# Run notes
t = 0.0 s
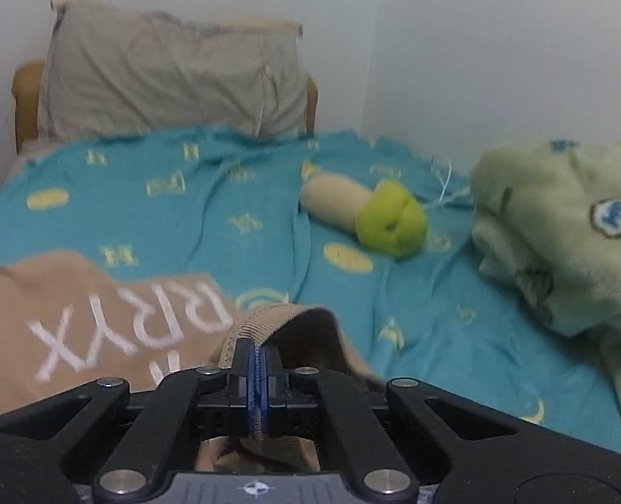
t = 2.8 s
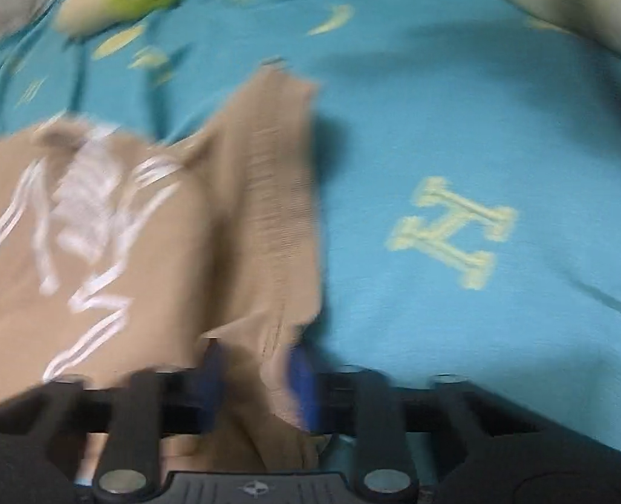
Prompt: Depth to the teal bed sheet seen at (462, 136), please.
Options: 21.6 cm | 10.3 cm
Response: 21.6 cm

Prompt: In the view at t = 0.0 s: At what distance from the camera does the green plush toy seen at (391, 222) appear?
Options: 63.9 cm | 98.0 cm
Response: 63.9 cm

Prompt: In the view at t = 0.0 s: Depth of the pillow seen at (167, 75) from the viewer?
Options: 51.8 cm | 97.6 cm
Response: 97.6 cm

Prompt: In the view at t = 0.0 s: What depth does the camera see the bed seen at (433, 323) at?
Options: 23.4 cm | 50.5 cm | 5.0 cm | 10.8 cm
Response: 50.5 cm

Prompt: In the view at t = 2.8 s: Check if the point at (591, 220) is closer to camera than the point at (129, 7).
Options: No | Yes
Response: Yes

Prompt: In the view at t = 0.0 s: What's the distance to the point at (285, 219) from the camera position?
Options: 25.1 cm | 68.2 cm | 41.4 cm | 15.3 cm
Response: 68.2 cm

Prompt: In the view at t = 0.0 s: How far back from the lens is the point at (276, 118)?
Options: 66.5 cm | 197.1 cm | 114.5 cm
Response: 114.5 cm

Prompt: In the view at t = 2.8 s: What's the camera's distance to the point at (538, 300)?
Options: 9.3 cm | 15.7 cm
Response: 15.7 cm

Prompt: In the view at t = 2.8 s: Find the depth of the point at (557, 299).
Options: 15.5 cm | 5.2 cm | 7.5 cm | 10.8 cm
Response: 15.5 cm

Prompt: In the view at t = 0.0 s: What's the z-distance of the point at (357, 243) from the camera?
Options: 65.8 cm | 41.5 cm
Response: 65.8 cm

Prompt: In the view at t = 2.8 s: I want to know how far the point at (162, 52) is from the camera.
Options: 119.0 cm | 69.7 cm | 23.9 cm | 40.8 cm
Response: 40.8 cm

